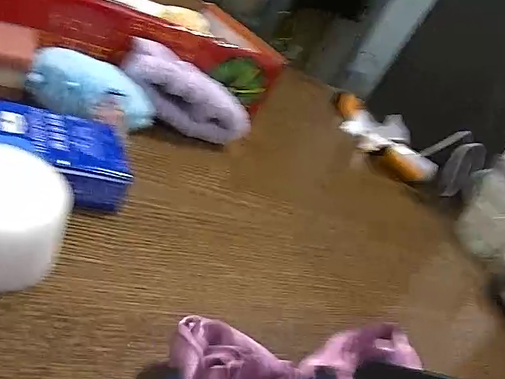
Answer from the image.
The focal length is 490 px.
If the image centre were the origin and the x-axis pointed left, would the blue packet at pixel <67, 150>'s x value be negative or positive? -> positive
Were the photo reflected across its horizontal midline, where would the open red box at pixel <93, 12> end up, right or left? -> left
